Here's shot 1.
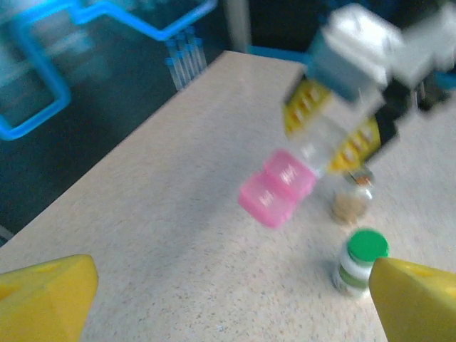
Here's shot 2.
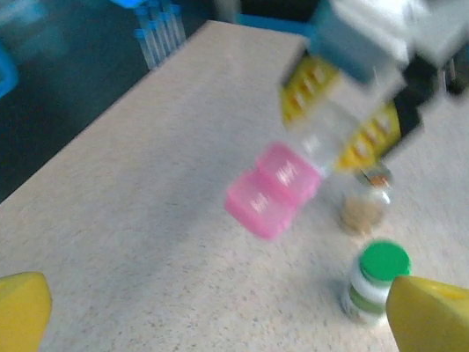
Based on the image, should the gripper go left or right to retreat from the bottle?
left
